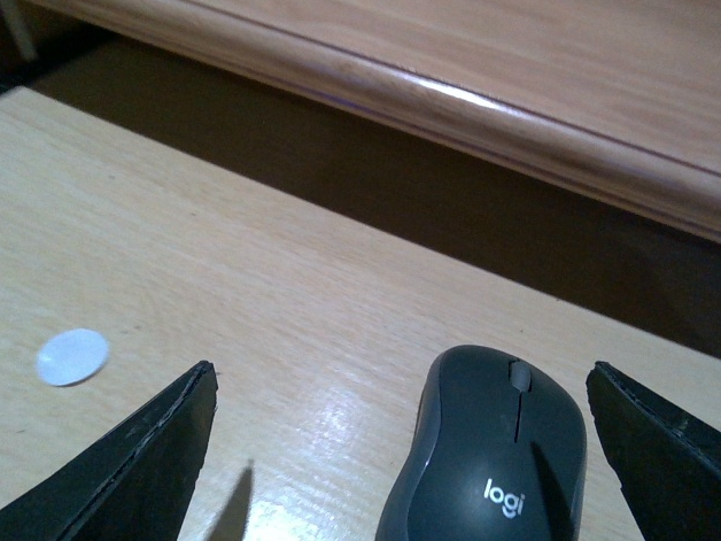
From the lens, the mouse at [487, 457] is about 0.132 meters away.
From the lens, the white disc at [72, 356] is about 0.175 meters away.
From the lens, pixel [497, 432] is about 0.139 meters away.
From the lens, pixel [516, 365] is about 0.162 meters away.
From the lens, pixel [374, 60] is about 0.181 meters away.
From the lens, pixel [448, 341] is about 0.200 meters away.
